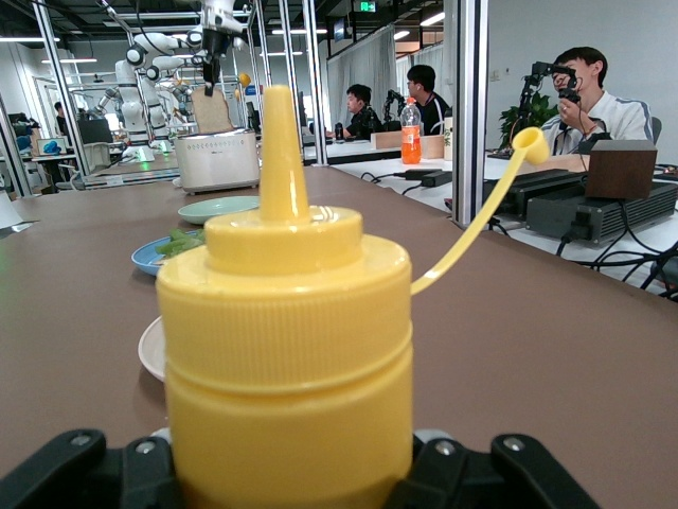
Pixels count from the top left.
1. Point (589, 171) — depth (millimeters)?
615
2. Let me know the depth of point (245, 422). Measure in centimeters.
7.8
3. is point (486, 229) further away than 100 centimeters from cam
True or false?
false
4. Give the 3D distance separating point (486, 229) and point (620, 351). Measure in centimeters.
38.5
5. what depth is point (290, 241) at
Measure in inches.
3.2
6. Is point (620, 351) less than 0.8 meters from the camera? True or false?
true
